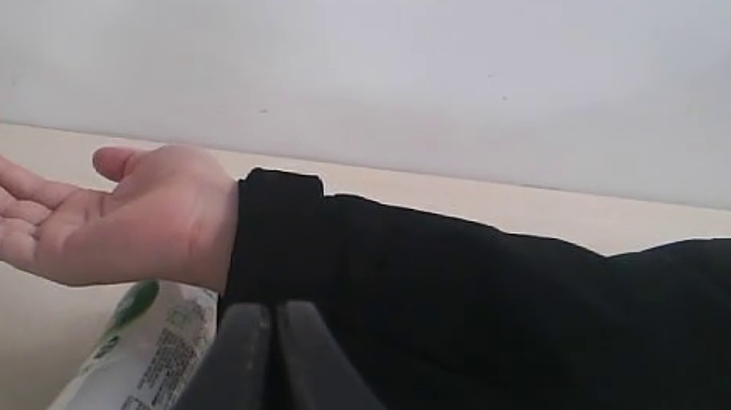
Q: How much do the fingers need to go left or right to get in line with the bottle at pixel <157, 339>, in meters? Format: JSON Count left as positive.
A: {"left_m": 0.050}
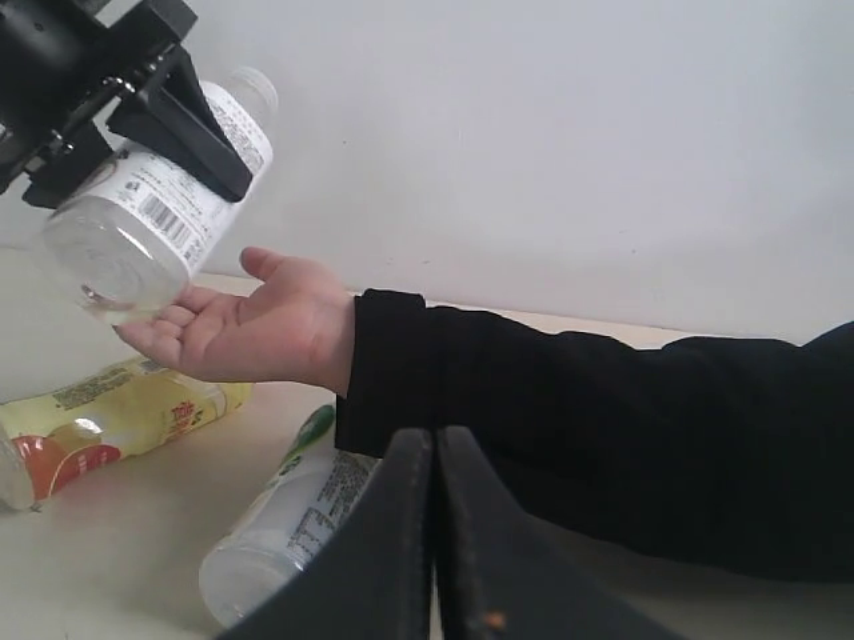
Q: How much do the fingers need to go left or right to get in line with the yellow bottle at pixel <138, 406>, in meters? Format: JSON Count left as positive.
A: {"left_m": 0.188}
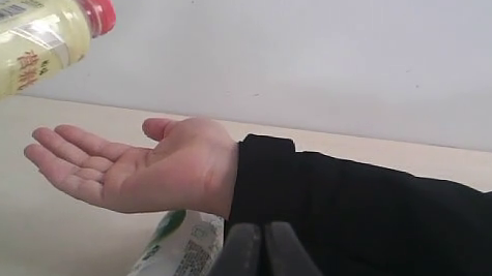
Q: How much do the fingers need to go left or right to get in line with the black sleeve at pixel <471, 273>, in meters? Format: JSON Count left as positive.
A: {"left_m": -0.121}
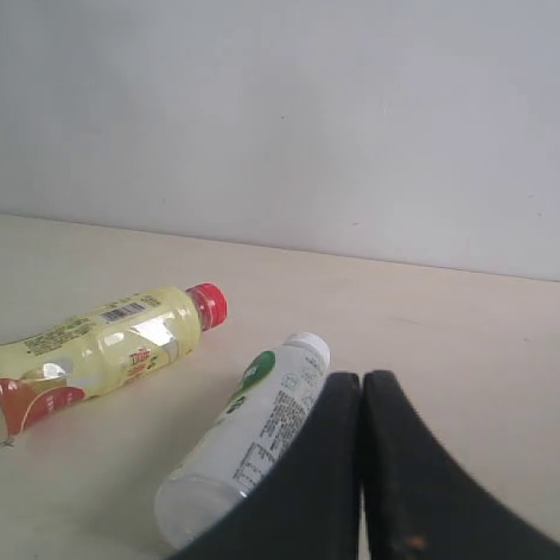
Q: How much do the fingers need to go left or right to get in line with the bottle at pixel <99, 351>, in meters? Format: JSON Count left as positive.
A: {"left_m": 0.189}
